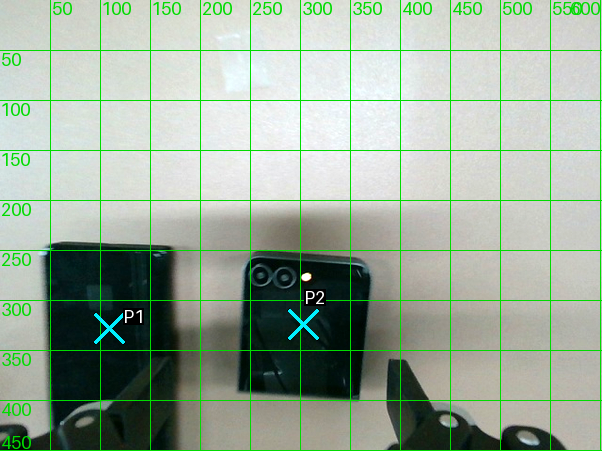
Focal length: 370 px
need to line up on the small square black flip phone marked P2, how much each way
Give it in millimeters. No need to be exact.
Right: 10 millimeters / up: 6 millimeters.
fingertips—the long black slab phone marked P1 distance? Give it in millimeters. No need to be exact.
112 millimeters.
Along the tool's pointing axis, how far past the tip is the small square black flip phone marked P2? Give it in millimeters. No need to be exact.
38 millimeters.
